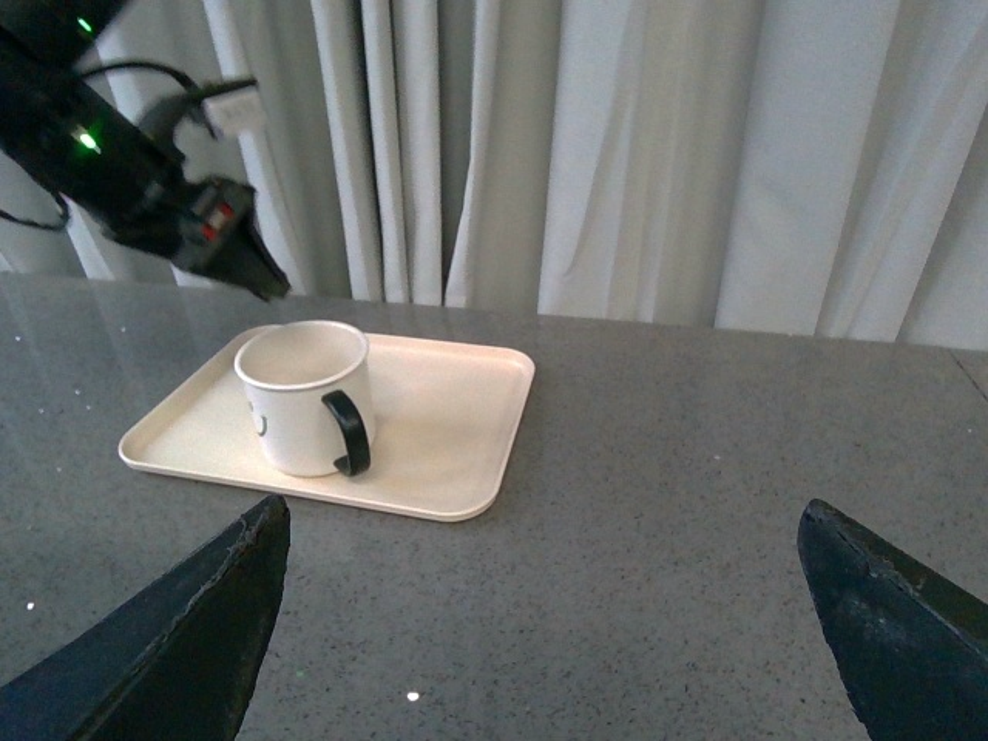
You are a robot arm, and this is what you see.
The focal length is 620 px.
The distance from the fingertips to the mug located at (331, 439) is thirty-seven centimetres.
